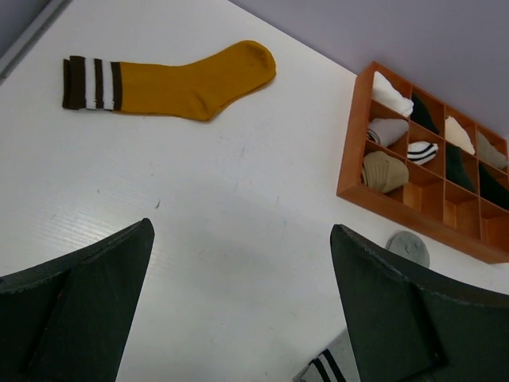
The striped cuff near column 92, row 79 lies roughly 0.355 metres from the fingertips.
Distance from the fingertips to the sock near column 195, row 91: 0.348 metres.
